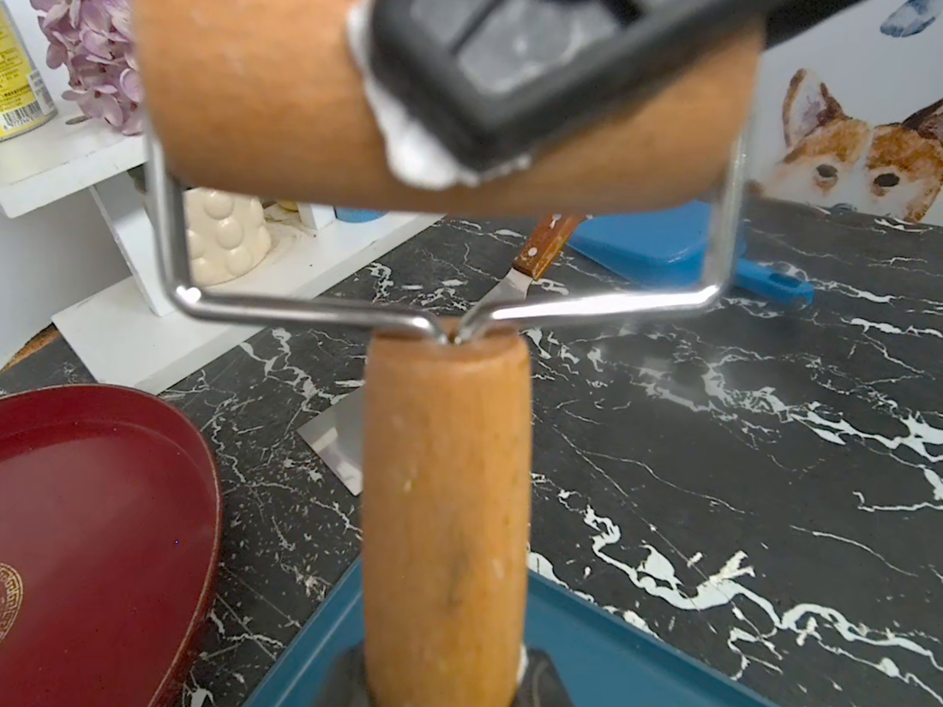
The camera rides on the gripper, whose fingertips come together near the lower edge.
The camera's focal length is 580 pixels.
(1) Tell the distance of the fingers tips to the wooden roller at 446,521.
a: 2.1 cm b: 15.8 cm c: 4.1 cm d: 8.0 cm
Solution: c
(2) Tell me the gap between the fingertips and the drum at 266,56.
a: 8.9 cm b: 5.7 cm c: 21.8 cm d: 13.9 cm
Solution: a
